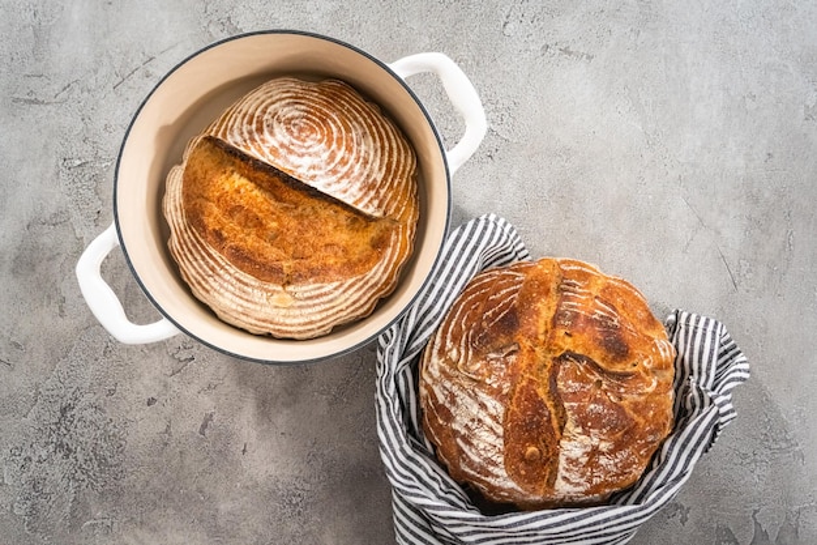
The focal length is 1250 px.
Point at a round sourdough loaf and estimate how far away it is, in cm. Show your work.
Pixel: (294, 208)
Opposite edges: (218, 315), (372, 103)
Size in the image = √((372 − 218)² + (315 − 103)²) = 262 px
True size ≈ 20.5 cm
Distance = focal length × true size / size in the image = 1250 × 20.5 / 262 = 97.8 cm
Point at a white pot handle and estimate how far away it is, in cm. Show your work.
Pixel: (457, 98)
Opposite edges: (424, 54), (478, 147)
Size in the image = √((478 − 424)² + (147 − 54)²) = 108 px
True size ≈ 8.3 cm
Distance = focal length × true size / size in the image = 1250 × 8.3 / 108 = 96.1 cm
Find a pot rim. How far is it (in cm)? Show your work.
Pixel: (246, 356)
Opposite edges: (253, 32), (311, 361)
Size in the image = √((311 − 253)² + (361 − 32)²) = 334 px
True size ≈ 25.8 cm
Distance = focal length × true size / size in the image = 1250 × 25.8 / 334 = 96.6 cm
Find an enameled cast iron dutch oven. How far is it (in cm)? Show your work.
Pixel: (205, 105)
Opposite edges: (80, 285), (463, 73)
Size in the image = √((463 − 80)² + (285 − 73)²) = 438 px
True size ≈ 34.1 cm
Distance = focal length × true size / size in the image = 1250 × 34.1 / 438 = 97.3 cm
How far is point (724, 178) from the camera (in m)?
1.19
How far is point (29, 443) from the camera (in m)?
1.17
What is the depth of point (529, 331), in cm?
103.7
